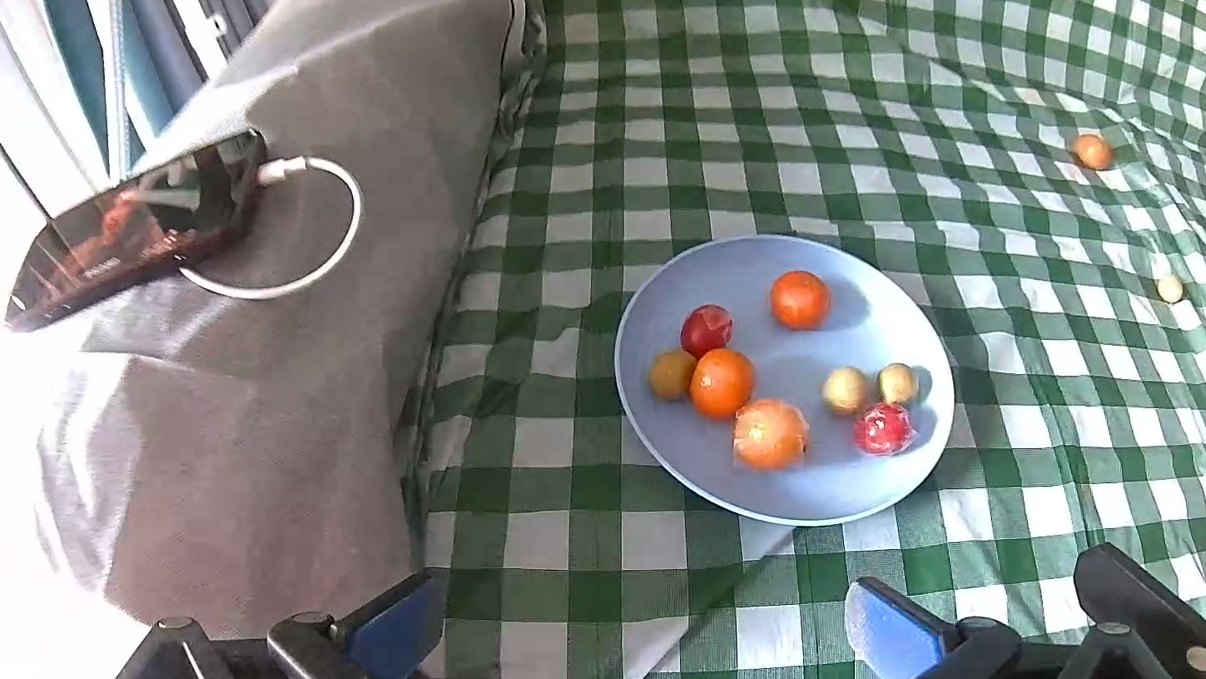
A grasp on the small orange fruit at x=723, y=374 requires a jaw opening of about 0.032 m.
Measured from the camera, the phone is 0.202 m away.
